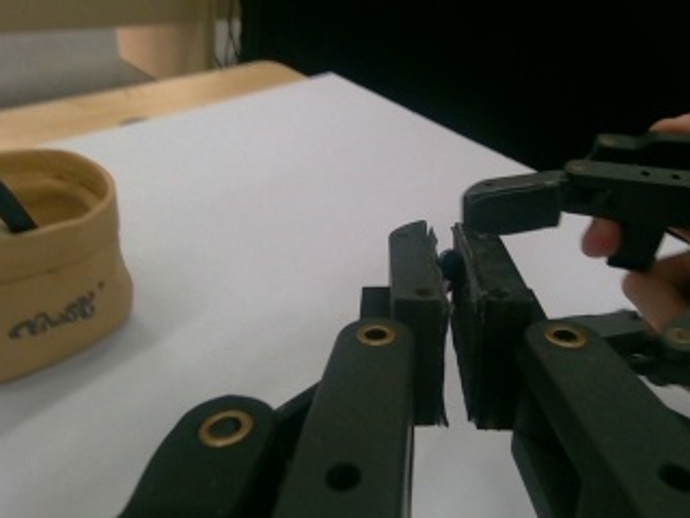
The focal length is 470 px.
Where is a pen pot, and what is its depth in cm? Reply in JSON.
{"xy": [33, 298], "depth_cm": 18.9}
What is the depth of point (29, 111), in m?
0.411
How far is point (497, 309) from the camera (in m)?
0.081
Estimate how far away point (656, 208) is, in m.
0.175
